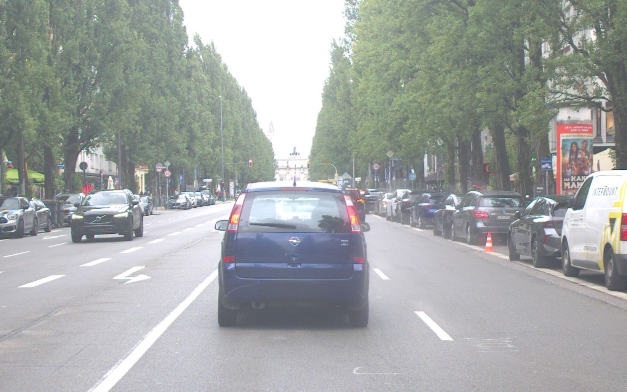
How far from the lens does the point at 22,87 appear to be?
6957cm

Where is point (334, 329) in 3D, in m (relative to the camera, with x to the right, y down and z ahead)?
(0.24, 1.45, 14.35)

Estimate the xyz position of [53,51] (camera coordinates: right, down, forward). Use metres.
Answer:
(-14.08, -7.78, 70.67)

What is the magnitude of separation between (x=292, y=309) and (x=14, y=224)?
35086 millimetres

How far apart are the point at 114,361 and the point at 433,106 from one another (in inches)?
2520

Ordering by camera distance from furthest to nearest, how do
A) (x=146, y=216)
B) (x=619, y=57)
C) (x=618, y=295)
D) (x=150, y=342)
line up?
(x=146, y=216) > (x=619, y=57) > (x=618, y=295) > (x=150, y=342)

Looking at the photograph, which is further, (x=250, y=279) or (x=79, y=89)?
(x=79, y=89)

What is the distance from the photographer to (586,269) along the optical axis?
23.0 m

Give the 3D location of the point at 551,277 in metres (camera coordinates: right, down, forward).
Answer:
(4.16, 1.40, 22.79)

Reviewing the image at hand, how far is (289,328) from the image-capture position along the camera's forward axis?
14.1 m

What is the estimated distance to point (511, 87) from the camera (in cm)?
5240

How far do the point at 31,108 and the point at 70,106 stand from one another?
9608 mm

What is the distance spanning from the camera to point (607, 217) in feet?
68.5

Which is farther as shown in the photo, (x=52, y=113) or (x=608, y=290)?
(x=52, y=113)

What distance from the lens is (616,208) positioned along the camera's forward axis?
20.4 m

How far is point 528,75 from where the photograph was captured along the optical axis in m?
52.3

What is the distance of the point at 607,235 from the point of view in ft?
68.4

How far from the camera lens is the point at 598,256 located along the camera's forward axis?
21.5 meters

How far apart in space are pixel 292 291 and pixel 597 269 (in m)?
9.38

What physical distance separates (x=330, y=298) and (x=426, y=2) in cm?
4764

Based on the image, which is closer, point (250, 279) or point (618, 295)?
point (250, 279)

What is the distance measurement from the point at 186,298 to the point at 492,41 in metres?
37.8

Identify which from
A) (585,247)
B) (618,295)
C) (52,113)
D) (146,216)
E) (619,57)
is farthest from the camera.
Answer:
(52,113)
